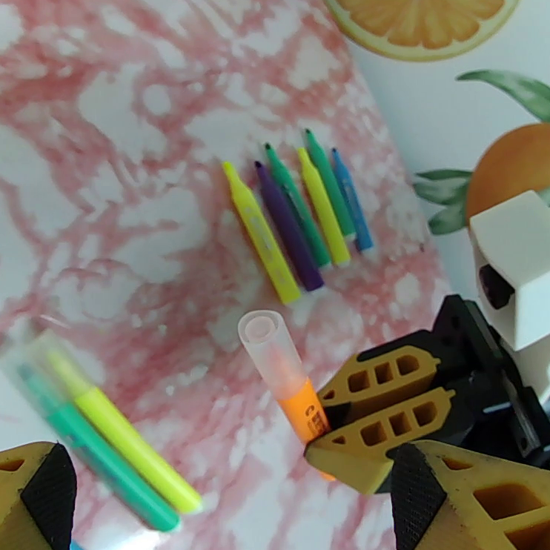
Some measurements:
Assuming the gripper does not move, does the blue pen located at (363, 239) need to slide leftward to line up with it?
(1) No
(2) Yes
(2) Yes
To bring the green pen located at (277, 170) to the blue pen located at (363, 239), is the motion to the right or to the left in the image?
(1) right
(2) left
(1) right
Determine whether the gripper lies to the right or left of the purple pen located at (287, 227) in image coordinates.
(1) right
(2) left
(2) left
